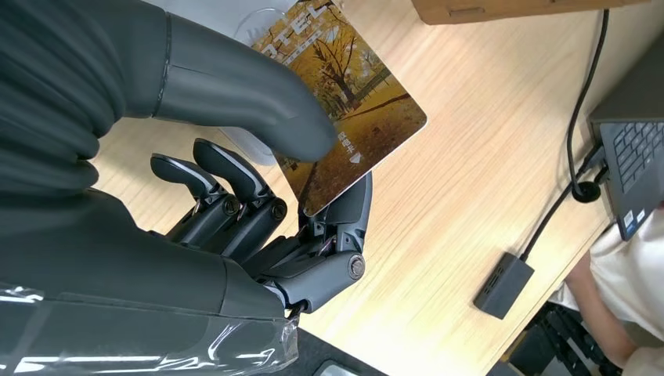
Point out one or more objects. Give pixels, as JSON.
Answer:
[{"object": "card", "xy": [355, 117]}]

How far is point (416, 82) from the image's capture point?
27.7 centimetres
